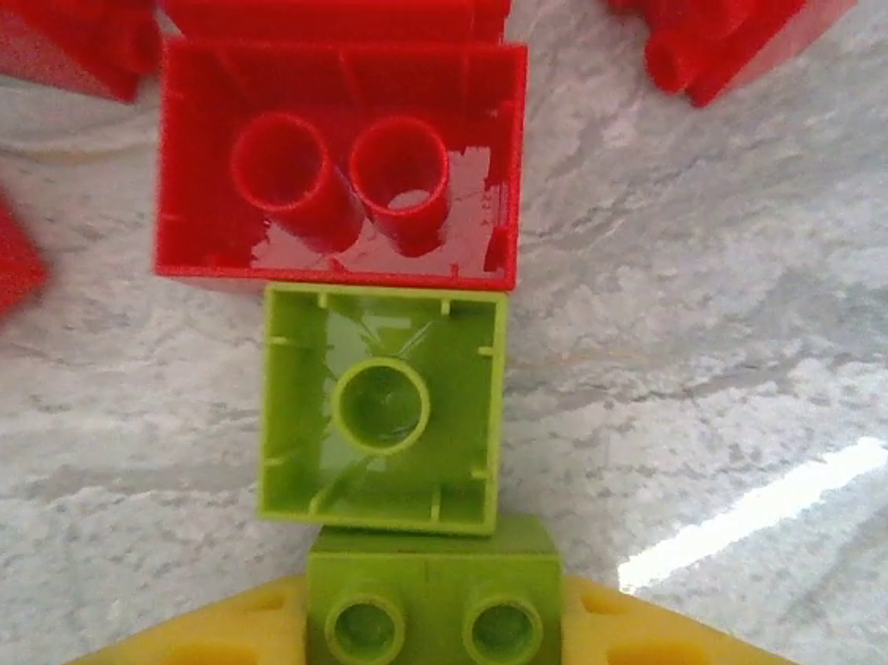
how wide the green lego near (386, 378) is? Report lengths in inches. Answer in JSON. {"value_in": 1.2}
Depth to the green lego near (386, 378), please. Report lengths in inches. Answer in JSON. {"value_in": 3.7}
